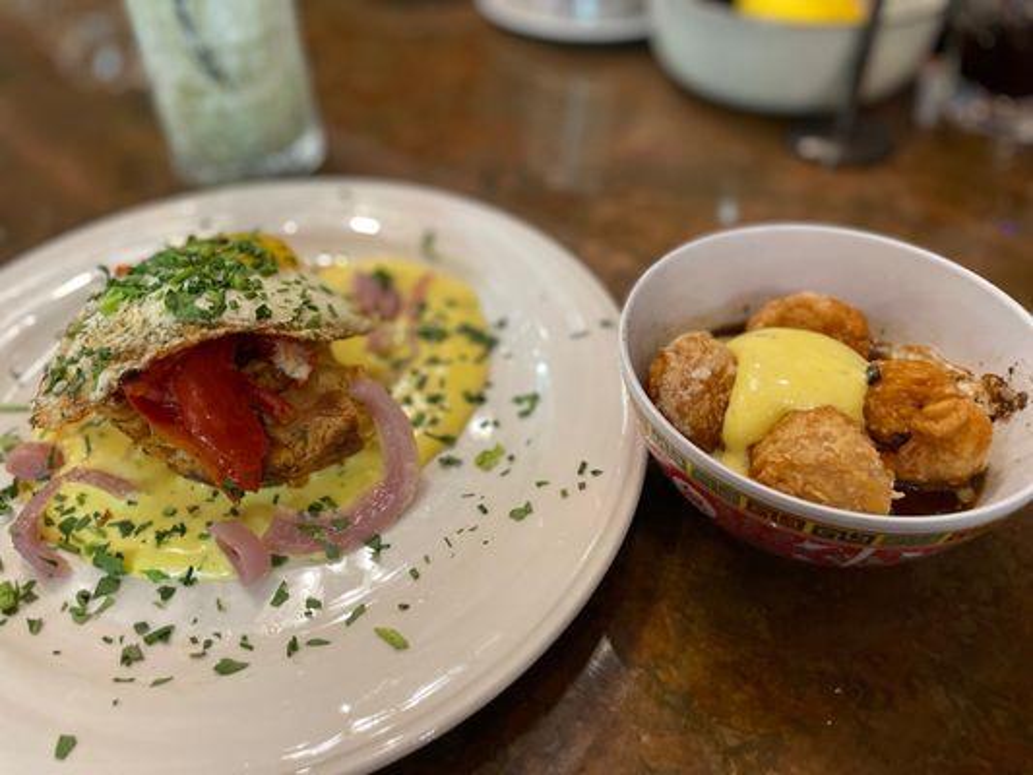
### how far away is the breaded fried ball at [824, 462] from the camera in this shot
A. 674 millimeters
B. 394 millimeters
B

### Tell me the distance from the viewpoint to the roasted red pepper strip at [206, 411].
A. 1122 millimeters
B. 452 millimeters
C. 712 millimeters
B

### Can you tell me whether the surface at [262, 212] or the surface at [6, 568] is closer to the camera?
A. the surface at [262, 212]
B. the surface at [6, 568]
B

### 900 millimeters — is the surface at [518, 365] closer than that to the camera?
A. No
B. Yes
B

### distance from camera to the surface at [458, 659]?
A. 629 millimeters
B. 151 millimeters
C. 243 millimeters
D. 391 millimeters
D

